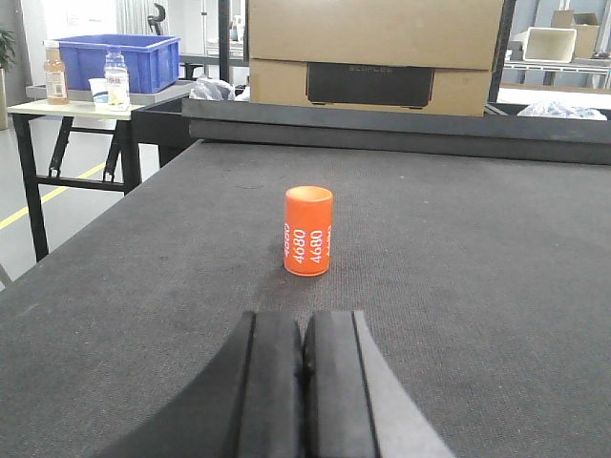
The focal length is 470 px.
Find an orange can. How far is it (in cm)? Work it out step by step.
Position in the image: (308, 232)
Opposite edges: (307, 276), (309, 186)
Span in the image = √((309 - 307)² + (276 - 186)²) = 90 px
Actual span ≈ 8.7 cm
Depth = focal length · actual span / span in the image = 470 · 8.7 / 90 = 45.4 cm
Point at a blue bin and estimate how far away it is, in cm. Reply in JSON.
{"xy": [148, 65], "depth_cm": 152.6}
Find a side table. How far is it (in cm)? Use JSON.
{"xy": [67, 103], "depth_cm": 152.5}
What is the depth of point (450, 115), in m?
0.909
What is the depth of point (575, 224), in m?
0.624
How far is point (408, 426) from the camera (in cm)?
7.4
